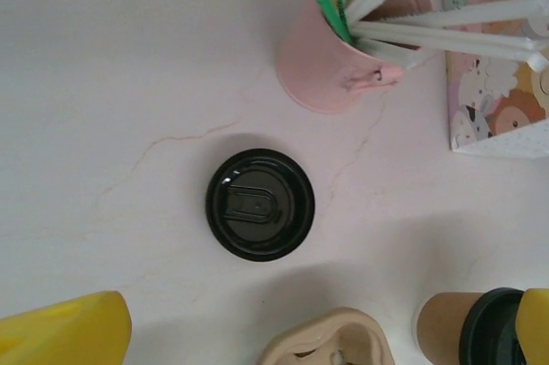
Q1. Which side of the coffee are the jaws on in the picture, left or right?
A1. left

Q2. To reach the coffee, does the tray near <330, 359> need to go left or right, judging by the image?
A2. right

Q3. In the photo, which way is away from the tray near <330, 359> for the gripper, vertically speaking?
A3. up

